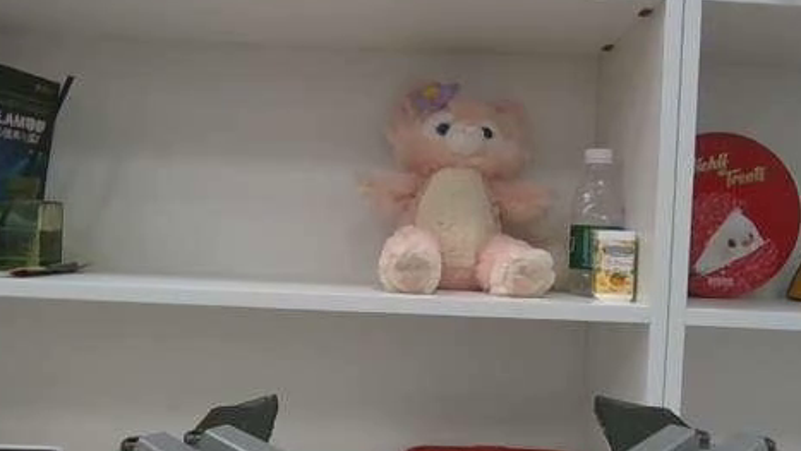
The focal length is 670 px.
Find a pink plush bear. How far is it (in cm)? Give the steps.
Pixel: (460, 151)
Opposite edges: (373, 198), (536, 185)
Size in pixels = sqrt((536 - 373)^2 + (198 - 185)^2) = 164 px
Physical size ≈ 20.5 cm
Distance = focal length * physical size / size in pixels = 670 * 20.5 / 164 = 83.8 cm
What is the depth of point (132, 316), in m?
0.950
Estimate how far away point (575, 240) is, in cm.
81.9
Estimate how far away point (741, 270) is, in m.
0.878
